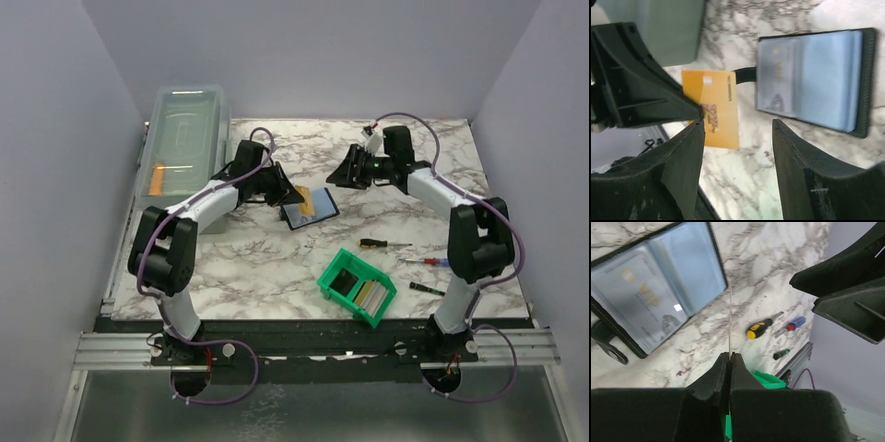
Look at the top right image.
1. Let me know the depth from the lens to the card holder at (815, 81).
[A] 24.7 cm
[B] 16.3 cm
[A]
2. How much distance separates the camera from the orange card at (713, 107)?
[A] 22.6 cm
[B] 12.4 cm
[A]
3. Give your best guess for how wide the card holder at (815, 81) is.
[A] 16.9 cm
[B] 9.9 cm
[B]
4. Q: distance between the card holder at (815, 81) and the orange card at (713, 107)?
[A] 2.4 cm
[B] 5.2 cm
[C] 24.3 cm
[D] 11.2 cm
[D]
